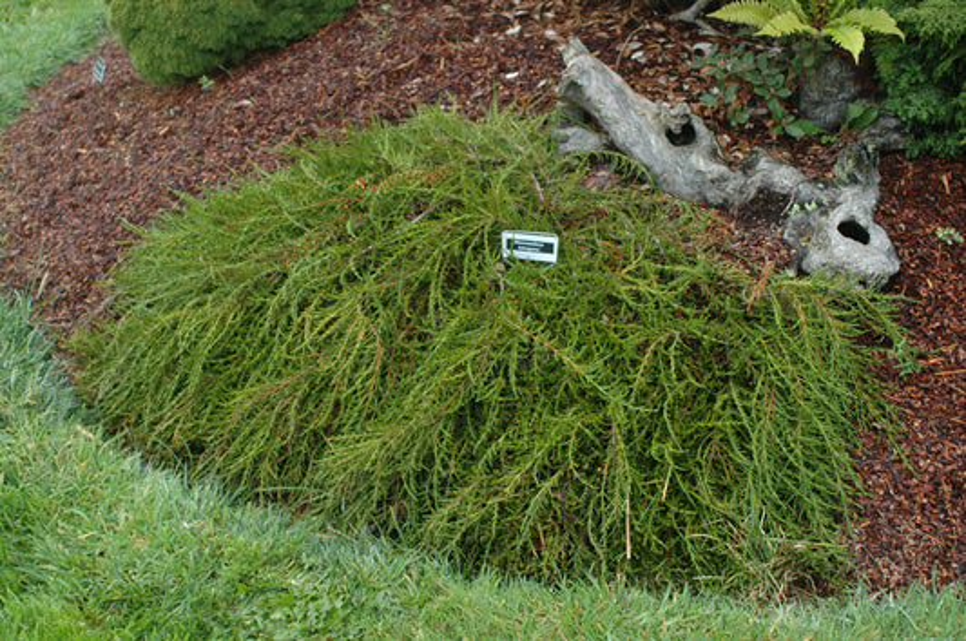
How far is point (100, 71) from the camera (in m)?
4.82
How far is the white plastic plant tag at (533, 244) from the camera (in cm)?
257.8
